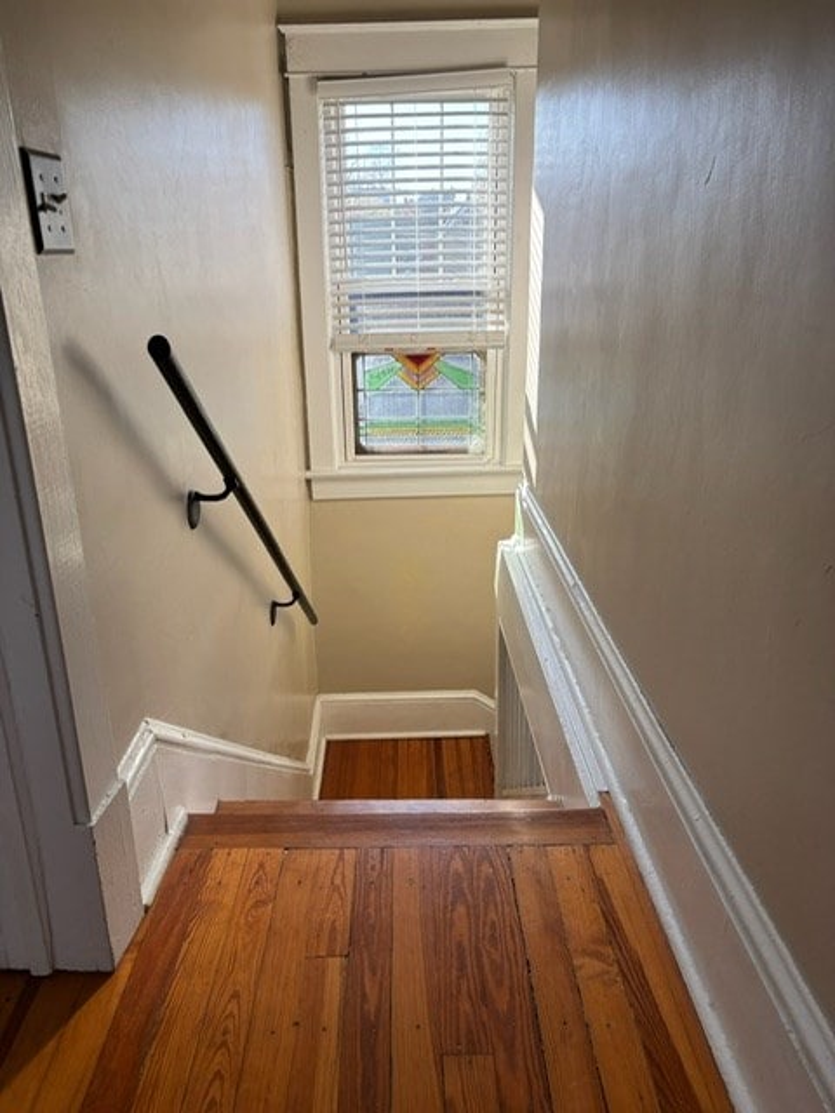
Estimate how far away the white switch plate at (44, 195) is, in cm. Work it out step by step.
Edges: (40, 150), (57, 255)
Real span ≈ 13.2 cm
Apparent span = √((57 − 40)² + (255 − 150)²) = 106 px
Focal length ≈ 800 px
Distance = focal length × real span / apparent span = 800 × 13.2 / 106 = 99.6 cm
